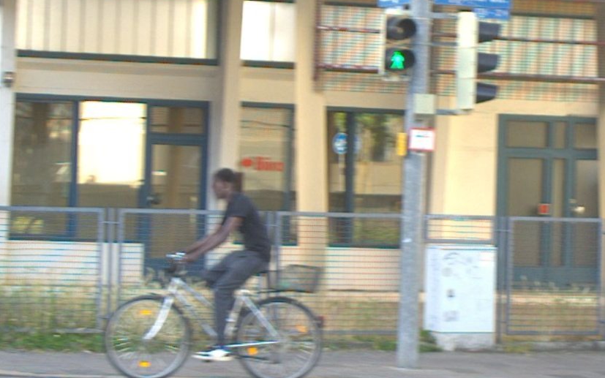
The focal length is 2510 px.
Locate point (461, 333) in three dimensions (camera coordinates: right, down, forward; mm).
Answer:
(1531, 1377, 24224)

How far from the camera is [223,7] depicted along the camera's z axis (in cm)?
3560

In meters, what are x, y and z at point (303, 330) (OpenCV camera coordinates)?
(0.01, 1.13, 20.12)

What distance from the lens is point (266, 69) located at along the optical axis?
3595cm

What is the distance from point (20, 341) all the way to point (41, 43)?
1223 cm

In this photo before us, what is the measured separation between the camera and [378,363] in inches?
885

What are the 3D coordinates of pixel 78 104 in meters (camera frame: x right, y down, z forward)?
(-3.40, -1.29, 38.02)

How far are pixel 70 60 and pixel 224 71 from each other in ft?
7.69

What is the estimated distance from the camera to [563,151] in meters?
38.0

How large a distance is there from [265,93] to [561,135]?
16.0 feet

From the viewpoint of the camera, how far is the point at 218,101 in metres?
35.8

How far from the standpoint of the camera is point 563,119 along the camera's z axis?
38.0 m

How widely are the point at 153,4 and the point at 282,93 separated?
2392mm

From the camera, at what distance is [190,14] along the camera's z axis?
116ft

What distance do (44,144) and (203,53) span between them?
11.8 ft

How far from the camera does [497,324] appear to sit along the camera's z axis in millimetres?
24330

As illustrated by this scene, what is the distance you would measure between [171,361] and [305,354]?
1092 mm

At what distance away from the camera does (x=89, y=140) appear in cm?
3526
